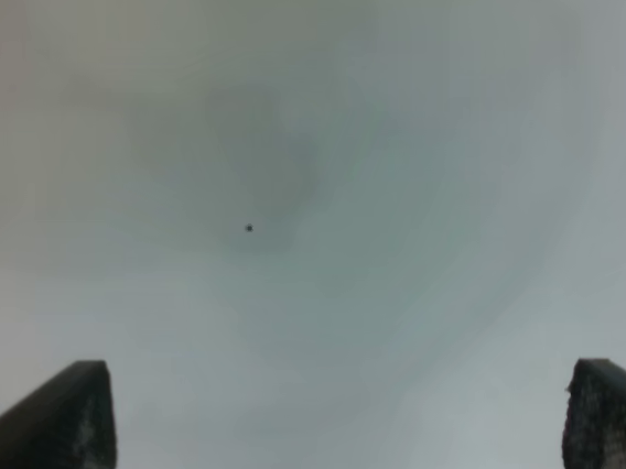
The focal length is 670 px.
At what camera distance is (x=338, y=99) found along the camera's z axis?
25.7cm

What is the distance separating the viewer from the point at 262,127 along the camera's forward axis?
256mm

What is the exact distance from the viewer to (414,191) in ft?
0.86

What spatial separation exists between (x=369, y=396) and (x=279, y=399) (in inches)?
1.41

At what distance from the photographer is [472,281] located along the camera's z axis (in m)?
0.27

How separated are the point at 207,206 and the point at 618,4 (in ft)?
0.58

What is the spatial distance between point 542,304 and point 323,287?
89mm

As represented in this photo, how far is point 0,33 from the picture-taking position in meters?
0.24

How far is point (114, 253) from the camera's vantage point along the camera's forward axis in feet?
0.83

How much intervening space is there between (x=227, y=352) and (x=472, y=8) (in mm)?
163

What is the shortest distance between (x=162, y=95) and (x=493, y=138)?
128 millimetres

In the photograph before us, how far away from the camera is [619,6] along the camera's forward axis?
26.4 centimetres

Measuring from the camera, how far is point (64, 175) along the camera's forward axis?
251 millimetres

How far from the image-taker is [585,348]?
0.895ft

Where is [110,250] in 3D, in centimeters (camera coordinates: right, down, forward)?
(-7.6, 0.6, 25.4)

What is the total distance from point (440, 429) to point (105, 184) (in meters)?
0.16

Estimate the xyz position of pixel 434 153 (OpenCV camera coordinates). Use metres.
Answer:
(0.048, -0.032, 0.262)

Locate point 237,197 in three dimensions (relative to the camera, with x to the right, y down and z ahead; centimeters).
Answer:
(-2.9, -1.4, 25.7)
